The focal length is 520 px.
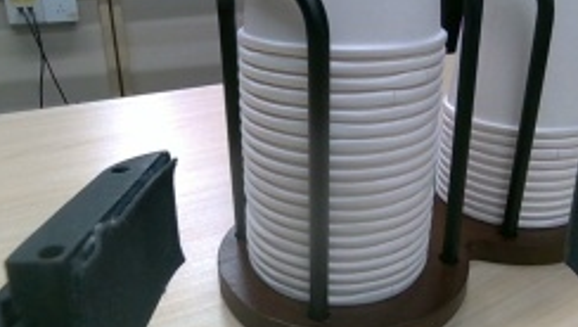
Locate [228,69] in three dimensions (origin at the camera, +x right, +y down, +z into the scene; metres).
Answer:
(-0.023, -0.036, 0.200)

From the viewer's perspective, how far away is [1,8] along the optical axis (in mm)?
1354

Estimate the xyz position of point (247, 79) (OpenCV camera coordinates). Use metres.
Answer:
(-0.014, -0.029, 0.179)

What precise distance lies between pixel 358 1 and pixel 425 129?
0.05 meters

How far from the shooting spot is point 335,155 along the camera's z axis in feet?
0.55

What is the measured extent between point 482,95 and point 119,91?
4.867 ft

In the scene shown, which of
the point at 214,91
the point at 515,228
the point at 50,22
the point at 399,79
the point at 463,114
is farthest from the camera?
the point at 50,22

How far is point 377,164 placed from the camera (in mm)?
170

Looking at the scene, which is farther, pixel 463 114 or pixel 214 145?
pixel 214 145

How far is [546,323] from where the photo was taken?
0.19 metres

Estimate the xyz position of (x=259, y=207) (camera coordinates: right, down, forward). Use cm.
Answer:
(-1.1, 1.6, 19.4)

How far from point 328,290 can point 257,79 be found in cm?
7.7

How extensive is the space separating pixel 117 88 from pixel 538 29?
1.51 metres

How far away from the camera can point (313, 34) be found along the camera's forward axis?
0.466 ft

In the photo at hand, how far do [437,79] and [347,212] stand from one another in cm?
5.5

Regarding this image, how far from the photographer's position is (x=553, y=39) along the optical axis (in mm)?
204

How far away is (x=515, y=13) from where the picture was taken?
8.13 inches

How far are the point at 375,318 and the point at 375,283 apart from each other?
0.50 inches

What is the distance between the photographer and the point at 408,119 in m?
0.17

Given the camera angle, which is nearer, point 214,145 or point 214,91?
point 214,145

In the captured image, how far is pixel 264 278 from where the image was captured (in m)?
0.20

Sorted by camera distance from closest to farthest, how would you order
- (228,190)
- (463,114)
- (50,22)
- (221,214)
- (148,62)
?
(463,114)
(221,214)
(228,190)
(50,22)
(148,62)

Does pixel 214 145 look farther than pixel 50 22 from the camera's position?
No
